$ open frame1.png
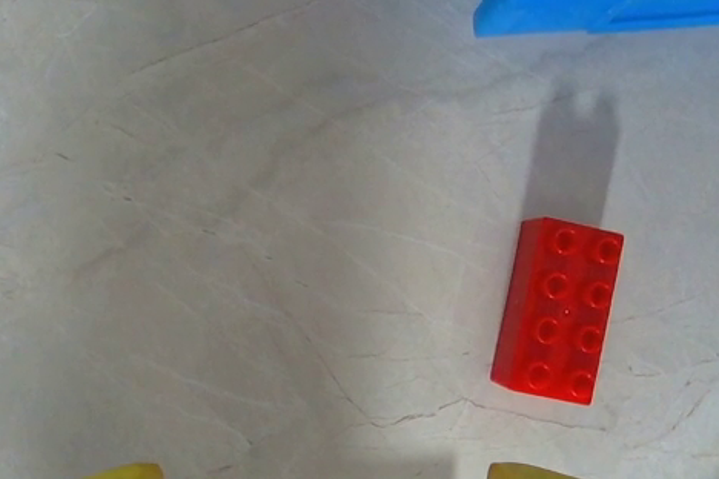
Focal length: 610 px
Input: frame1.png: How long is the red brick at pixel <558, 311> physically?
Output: 0.062 meters
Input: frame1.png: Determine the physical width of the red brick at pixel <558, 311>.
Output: 0.035 meters
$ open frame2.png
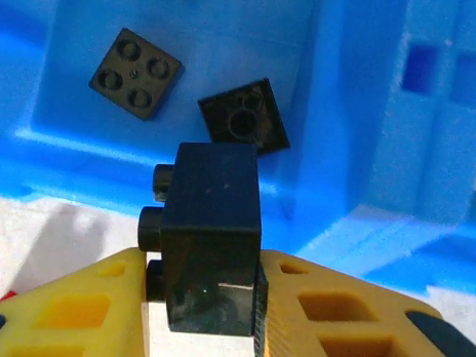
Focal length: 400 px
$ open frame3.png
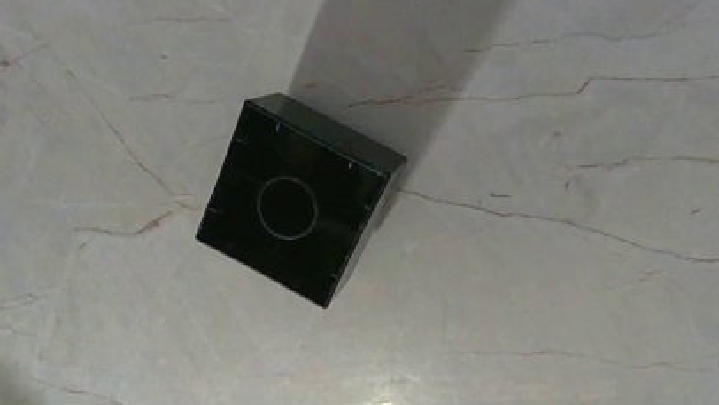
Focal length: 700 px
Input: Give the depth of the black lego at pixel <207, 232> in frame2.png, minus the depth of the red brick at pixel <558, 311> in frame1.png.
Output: -0.136 meters
